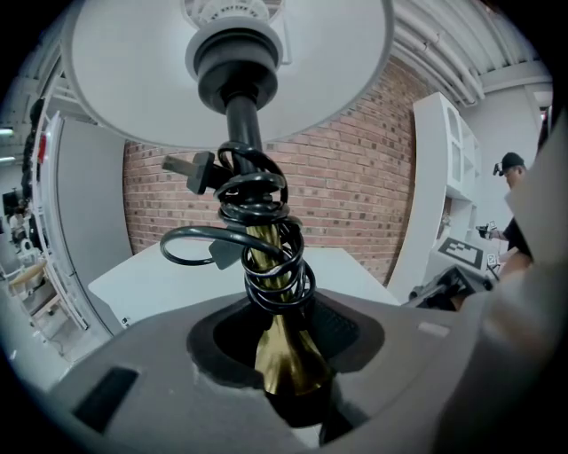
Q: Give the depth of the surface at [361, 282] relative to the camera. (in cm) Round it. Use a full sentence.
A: In this image, the depth of the surface at [361, 282] is roughly 51 cm.
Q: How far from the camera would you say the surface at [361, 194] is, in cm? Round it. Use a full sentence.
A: The distance between the lens and the surface at [361, 194] is 78 cm.
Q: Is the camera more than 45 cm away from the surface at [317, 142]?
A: yep
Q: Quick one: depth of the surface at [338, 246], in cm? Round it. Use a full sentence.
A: From the look of it, the surface at [338, 246] is 86 cm from the camera.
